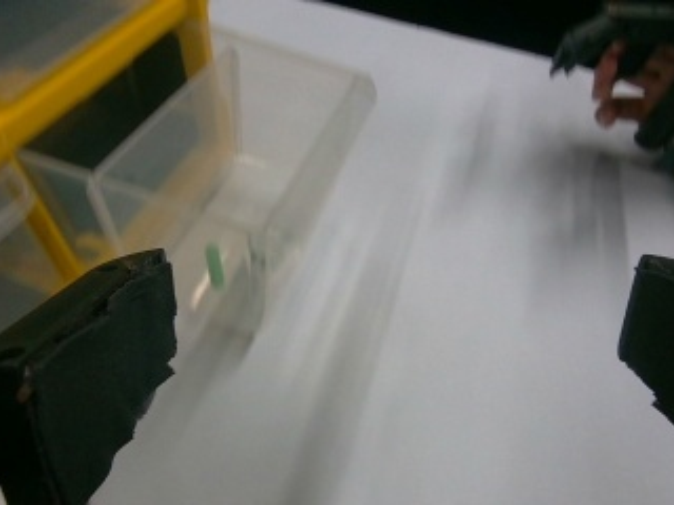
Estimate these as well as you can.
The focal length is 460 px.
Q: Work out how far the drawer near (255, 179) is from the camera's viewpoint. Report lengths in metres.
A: Its depth is about 0.317 metres.
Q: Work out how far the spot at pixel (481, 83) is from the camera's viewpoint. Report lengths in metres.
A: Its depth is about 0.428 metres.
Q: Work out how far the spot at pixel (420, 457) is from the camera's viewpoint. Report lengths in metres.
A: Its depth is about 0.215 metres.
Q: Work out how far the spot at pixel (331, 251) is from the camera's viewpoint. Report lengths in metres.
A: Its depth is about 0.287 metres.
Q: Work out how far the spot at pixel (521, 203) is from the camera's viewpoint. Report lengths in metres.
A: Its depth is about 0.331 metres.
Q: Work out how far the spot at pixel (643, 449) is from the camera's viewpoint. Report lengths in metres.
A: Its depth is about 0.226 metres.
